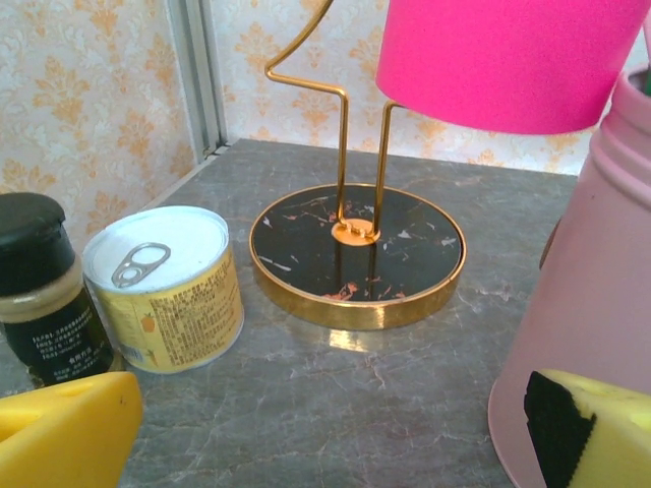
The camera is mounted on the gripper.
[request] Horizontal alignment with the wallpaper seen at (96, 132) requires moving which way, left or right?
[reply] left
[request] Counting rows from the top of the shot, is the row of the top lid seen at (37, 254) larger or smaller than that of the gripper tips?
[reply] smaller
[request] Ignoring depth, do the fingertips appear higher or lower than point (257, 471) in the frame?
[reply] higher
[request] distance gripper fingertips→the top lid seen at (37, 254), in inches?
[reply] 5.1 in
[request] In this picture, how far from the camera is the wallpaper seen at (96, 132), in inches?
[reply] 14.8 in
